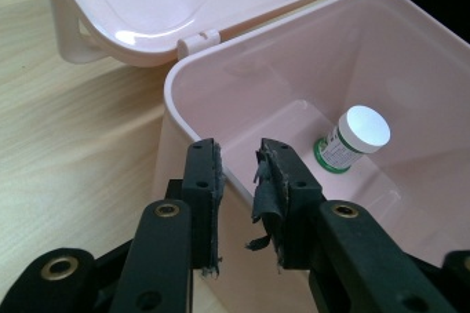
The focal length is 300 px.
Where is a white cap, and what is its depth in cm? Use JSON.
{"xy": [363, 126], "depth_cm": 24.4}
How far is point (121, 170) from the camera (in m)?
0.233
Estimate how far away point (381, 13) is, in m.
0.229
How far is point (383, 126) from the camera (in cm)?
25.0
